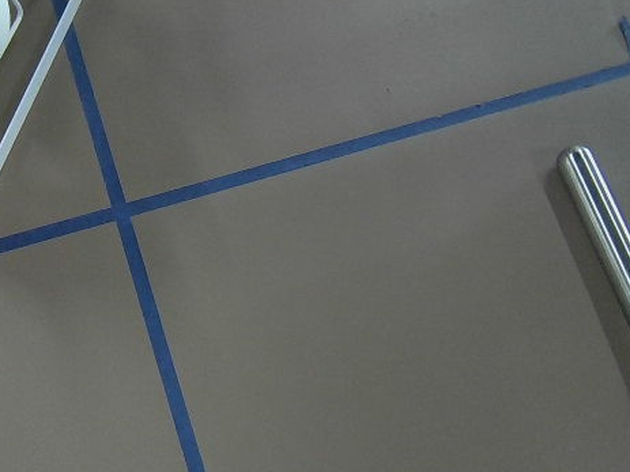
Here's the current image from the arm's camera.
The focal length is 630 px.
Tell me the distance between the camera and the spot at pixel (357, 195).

The depth is 17.6 inches.

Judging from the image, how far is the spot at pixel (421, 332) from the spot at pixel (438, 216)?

I get 3.3 inches.

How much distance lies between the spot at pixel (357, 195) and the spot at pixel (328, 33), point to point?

Best guess: 4.9 inches.

